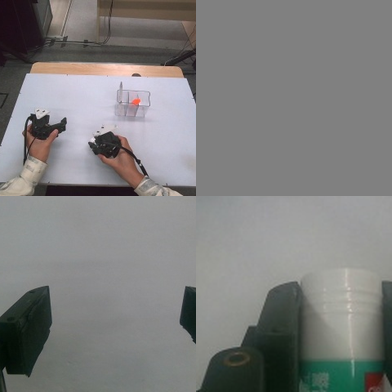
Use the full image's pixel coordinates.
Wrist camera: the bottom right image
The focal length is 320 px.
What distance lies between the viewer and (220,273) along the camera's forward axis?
0.467 ft

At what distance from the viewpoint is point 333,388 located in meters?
0.086

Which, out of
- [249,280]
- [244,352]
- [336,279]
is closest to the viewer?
[244,352]

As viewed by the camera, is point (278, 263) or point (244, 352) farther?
point (278, 263)

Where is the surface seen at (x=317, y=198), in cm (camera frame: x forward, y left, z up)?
(15.3, -1.2, 4.6)

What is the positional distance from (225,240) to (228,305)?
3.3cm

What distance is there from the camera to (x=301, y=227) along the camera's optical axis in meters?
0.148

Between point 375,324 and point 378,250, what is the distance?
0.054m

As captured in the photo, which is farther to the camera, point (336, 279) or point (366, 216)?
point (366, 216)

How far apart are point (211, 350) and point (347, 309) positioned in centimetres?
6.3

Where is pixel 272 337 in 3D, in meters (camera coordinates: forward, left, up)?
(0.075, 0.005, -0.010)

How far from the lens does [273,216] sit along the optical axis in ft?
0.498

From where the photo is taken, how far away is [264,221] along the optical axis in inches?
5.95

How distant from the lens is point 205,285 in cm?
14.1

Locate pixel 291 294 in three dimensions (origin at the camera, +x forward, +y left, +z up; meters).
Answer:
(0.097, 0.001, 0.000)

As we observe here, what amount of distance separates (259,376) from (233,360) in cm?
1.0

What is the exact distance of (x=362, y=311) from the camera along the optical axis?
0.302 ft

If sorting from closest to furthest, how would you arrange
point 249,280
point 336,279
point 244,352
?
point 244,352, point 336,279, point 249,280

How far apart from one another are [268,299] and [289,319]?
0.048 ft

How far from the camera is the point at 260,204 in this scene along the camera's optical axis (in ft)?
0.511

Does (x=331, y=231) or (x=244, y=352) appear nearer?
(x=244, y=352)

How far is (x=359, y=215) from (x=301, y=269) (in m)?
0.038

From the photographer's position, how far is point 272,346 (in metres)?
0.076
